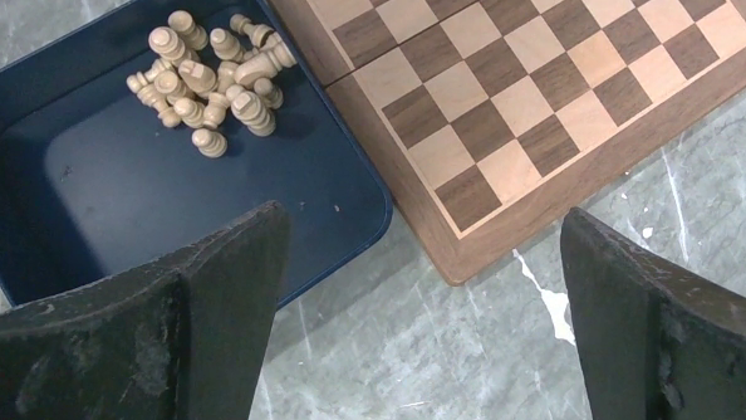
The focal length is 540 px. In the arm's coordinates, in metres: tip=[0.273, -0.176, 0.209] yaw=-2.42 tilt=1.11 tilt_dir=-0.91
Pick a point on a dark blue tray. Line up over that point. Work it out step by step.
Dark blue tray: pixel (86, 190)
Where the gripper would land: (397, 246)
Offset right in the picture ≈ -0.190 m
Offset up in the picture ≈ 0.030 m
Picture right, in the arm's axes = (cos(yaw), sin(yaw)) = (cos(-2.42), sin(-2.42)) = (-0.751, -0.661)
Picture up, in the arm's axes = (-sin(yaw), cos(yaw)) = (0.661, -0.751)
Move = offset right * picture right + offset up * picture up = -0.190 * (-0.751, -0.661) + 0.030 * (0.661, -0.751) = (0.163, 0.103) m
Goal = tip + move = (0.273, -0.176) + (0.163, 0.103) = (0.436, -0.073) m
Length of the move = sqrt(0.163^2 + 0.103^2) = 0.193 m
Lined up already (within 0.02 m)? 0.193 >= 0.02, so no
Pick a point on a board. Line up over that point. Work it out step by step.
Board: pixel (526, 23)
Where the gripper would land: (397, 246)
Offset right in the picture ≈ 0.079 m
Offset up in the picture ≈ 0.144 m
Picture right, in the arm's axes = (cos(yaw), sin(yaw)) = (cos(-2.42), sin(-2.42)) = (-0.751, -0.661)
Picture up, in the arm's axes = (-sin(yaw), cos(yaw)) = (0.661, -0.751)
Move = offset right * picture right + offset up * picture up = 0.079 * (-0.751, -0.661) + 0.144 * (0.661, -0.751) = (0.036, -0.160) m
Goal = tip + move = (0.273, -0.176) + (0.036, -0.160) = (0.309, -0.336) m
Length of the move = sqrt(0.036^2 + (-0.160)^2) = 0.164 m
Lined up already (within 0.02 m)? 0.164 >= 0.02, so no
